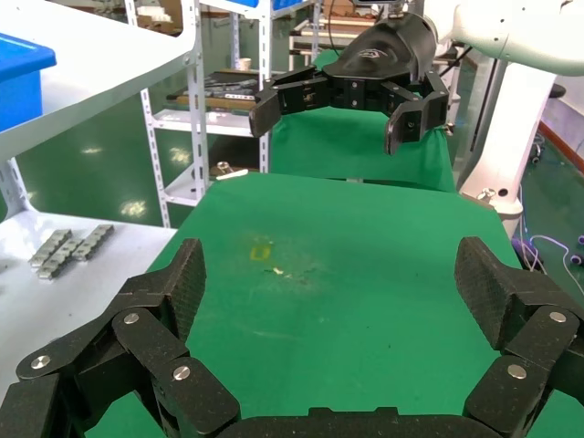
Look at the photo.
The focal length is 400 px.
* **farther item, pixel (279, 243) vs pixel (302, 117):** pixel (302, 117)
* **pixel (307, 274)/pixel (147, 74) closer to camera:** pixel (147, 74)
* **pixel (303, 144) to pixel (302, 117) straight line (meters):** 0.09
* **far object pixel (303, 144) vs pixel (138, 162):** pixel (138, 162)
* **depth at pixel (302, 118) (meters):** 1.31
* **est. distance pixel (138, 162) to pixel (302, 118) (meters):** 1.81
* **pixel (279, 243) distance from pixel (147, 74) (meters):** 0.33
